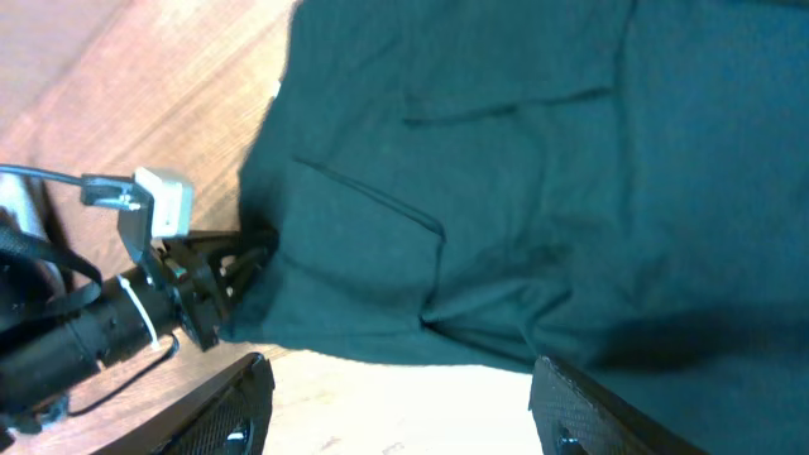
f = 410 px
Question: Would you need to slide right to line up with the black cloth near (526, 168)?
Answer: Yes.

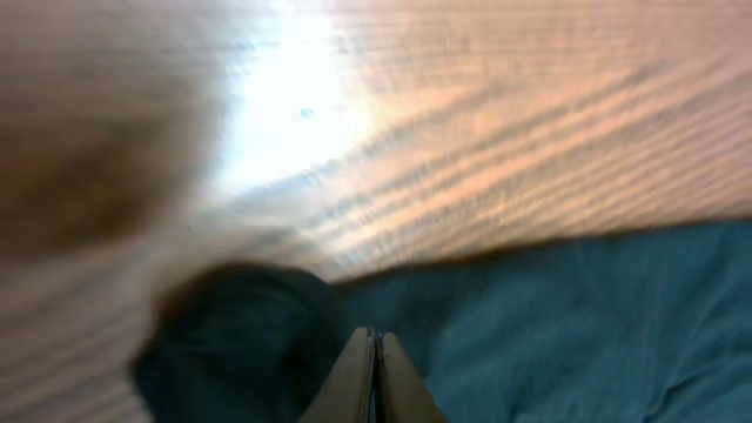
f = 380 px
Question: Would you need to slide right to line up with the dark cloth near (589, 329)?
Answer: Yes.

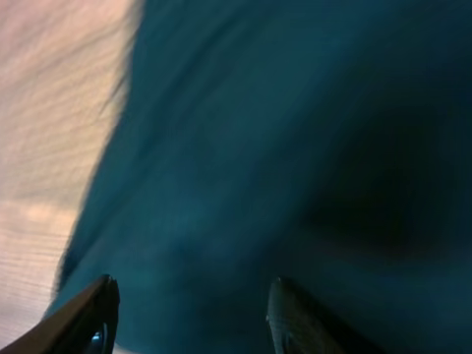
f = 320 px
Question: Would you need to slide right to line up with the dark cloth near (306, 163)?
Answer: Yes.

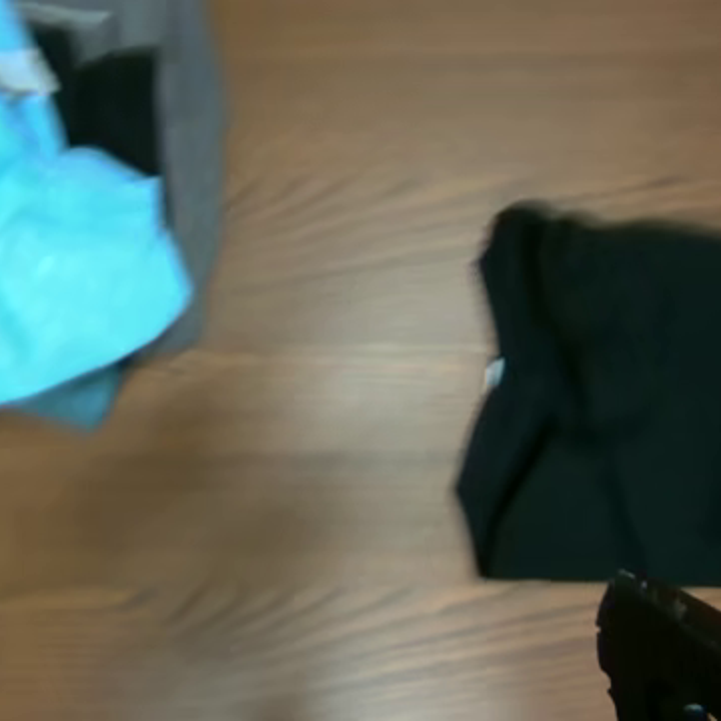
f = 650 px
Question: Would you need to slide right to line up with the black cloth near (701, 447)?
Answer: Yes.

